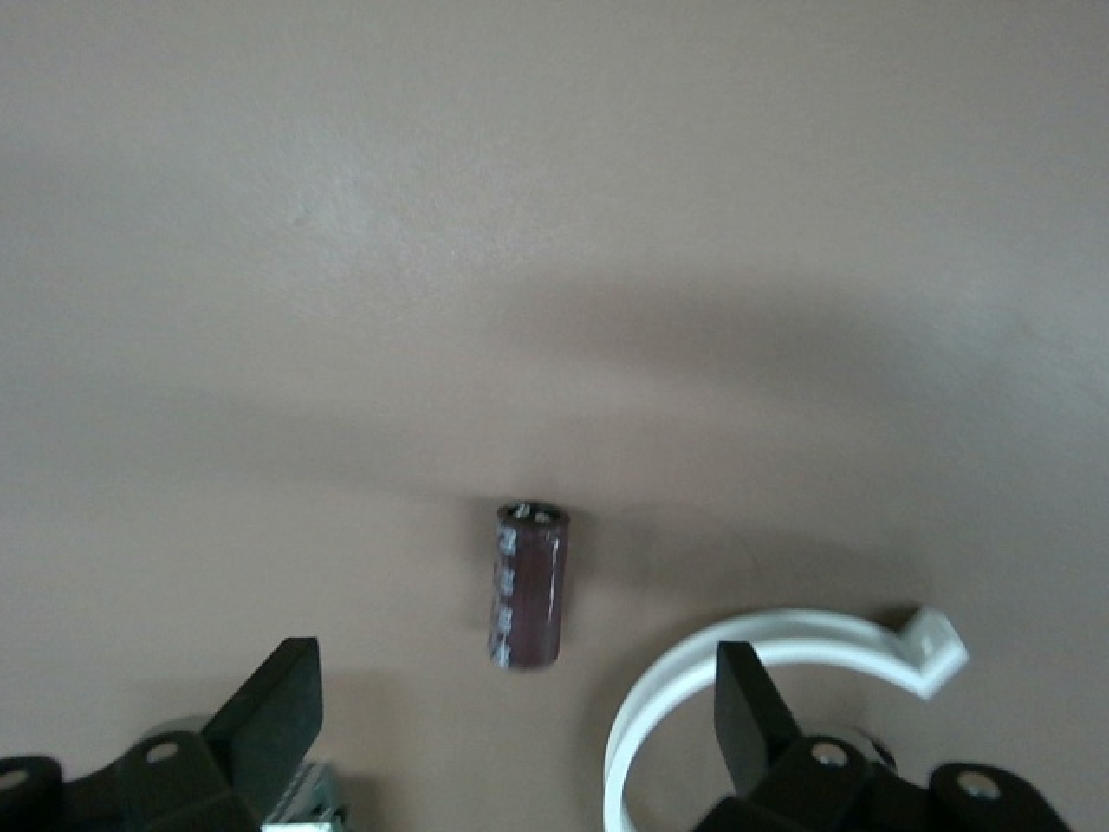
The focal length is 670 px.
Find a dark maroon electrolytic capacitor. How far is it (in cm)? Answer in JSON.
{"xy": [527, 586], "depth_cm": 25.5}
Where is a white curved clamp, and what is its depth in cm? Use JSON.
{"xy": [825, 637], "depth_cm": 26.8}
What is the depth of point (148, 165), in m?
0.256
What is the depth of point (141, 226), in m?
0.262
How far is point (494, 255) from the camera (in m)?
0.257
